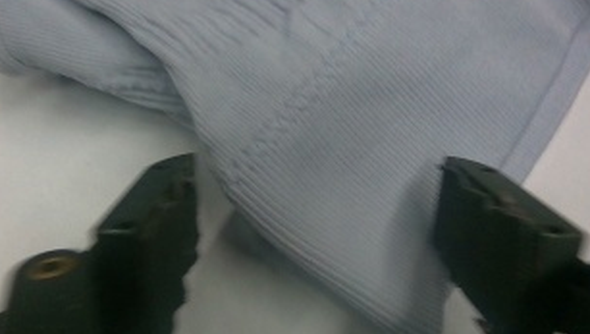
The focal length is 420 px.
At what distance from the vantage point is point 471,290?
0.265ft

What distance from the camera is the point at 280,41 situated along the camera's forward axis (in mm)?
108

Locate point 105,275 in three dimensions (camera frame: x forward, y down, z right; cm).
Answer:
(6.6, 1.7, -3.1)

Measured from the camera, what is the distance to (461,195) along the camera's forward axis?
0.08m

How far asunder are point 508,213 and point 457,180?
15mm

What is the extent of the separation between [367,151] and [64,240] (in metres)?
0.09

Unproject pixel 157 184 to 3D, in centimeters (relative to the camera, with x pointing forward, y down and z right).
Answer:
(8.1, 0.3, -2.7)

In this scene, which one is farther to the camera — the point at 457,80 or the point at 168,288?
the point at 457,80

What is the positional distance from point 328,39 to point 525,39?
0.218 ft

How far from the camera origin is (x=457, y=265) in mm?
85

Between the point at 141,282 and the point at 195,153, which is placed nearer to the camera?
the point at 141,282

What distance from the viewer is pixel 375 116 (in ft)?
0.36

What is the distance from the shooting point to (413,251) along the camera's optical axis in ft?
0.31

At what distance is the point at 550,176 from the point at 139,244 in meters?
0.11

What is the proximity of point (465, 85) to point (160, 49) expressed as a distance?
0.276ft

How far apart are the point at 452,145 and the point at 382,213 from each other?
0.095 feet

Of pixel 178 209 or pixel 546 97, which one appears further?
pixel 546 97

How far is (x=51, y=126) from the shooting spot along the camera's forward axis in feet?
0.42

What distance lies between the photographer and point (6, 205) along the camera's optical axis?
0.385ft

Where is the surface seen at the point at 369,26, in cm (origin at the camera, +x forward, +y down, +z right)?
(11.3, -3.8, 2.0)

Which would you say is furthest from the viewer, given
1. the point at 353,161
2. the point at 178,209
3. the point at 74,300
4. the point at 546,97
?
the point at 546,97

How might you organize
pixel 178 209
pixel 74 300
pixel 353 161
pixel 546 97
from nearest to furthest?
pixel 74 300 → pixel 178 209 → pixel 353 161 → pixel 546 97

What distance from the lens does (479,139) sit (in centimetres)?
12.1
